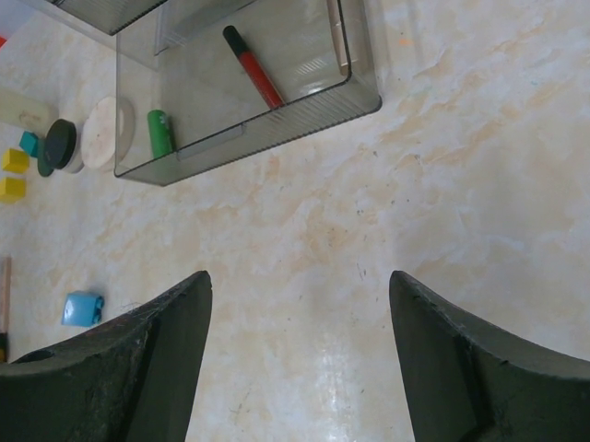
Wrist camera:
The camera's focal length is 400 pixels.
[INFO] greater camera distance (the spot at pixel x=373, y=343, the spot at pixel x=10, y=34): spot at pixel x=10, y=34
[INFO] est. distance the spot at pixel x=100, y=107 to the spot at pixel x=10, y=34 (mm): 473
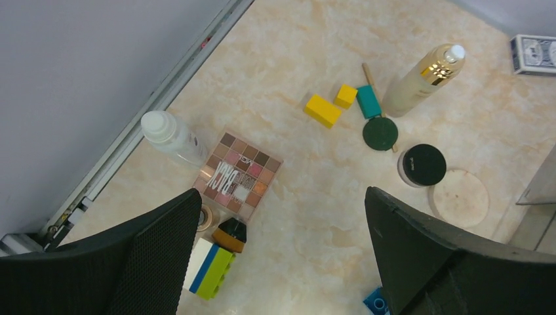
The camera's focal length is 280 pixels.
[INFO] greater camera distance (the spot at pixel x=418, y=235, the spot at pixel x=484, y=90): spot at pixel x=484, y=90
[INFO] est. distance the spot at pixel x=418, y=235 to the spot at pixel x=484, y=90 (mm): 501
